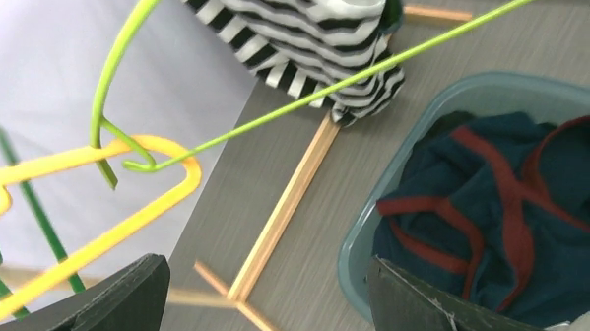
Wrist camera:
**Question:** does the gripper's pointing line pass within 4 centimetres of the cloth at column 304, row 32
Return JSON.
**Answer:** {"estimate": false}

